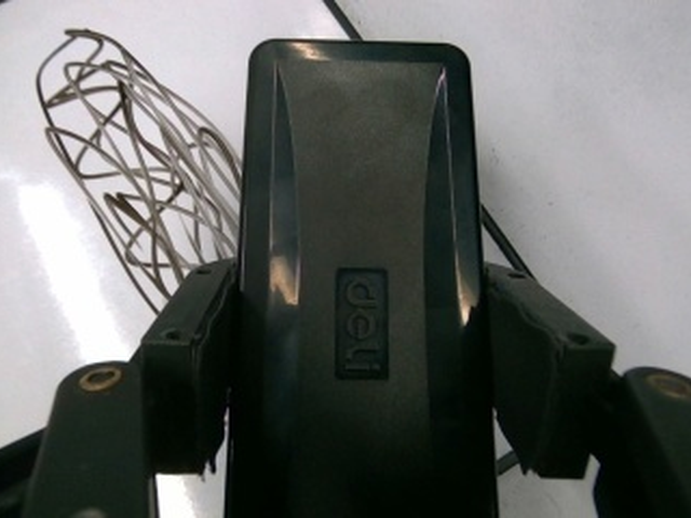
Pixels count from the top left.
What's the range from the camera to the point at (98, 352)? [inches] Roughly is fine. 5 inches
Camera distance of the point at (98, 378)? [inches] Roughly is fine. 2 inches
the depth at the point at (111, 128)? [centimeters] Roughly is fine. 14 centimeters
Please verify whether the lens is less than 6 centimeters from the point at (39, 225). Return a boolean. false
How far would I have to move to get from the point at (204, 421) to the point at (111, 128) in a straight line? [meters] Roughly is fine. 0.11 meters
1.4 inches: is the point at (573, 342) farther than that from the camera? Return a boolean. true
